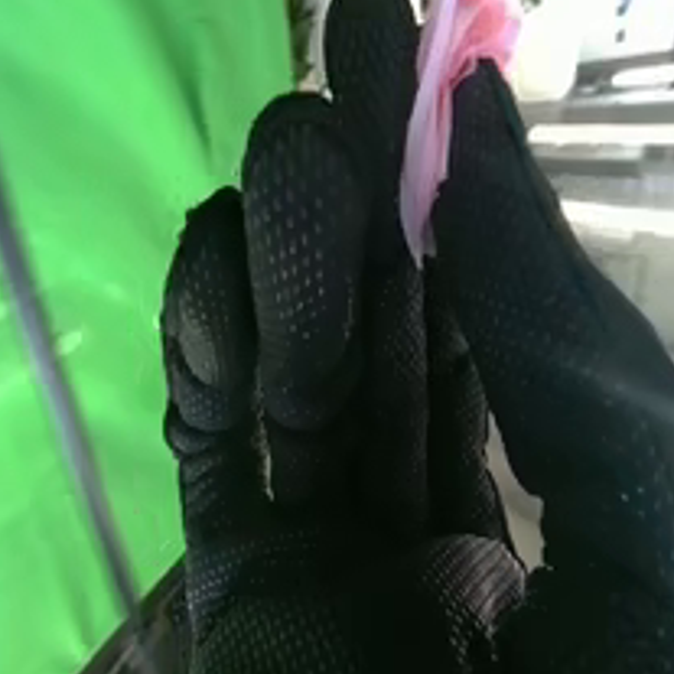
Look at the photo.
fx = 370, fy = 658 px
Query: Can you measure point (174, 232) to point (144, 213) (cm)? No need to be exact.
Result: Best guess: 9 centimeters.
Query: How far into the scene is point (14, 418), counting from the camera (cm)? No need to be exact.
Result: Estimated at 100 centimeters.
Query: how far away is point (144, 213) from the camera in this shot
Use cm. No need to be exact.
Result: Its depth is about 111 centimeters.
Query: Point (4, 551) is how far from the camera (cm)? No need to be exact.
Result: 102 centimeters from the camera.
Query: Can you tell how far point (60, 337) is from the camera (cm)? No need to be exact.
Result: Somewhere near 103 centimeters.
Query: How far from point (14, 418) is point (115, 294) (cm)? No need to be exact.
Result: approx 30 centimeters
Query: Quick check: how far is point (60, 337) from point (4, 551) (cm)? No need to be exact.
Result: Roughly 36 centimeters.
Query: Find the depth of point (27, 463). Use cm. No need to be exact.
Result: Maybe 104 centimeters.
